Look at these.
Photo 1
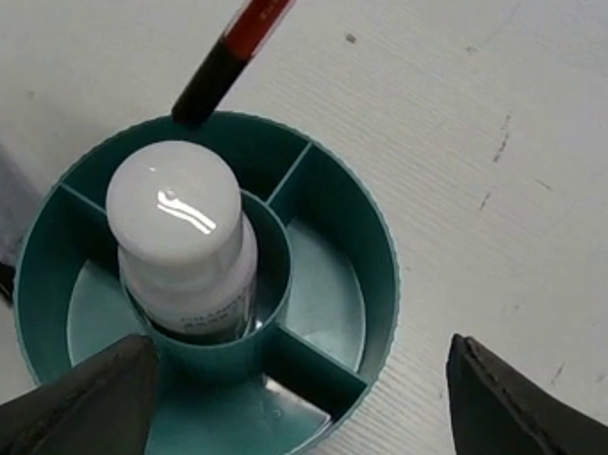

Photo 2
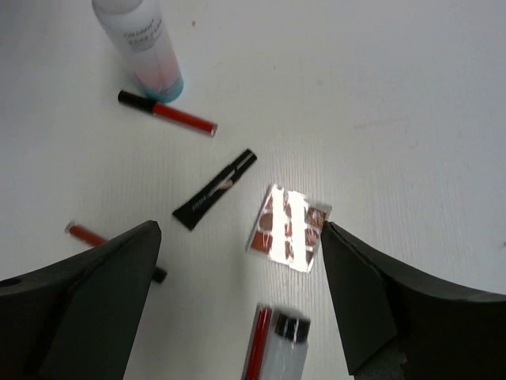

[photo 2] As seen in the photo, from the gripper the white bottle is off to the left.
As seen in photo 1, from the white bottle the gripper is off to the right.
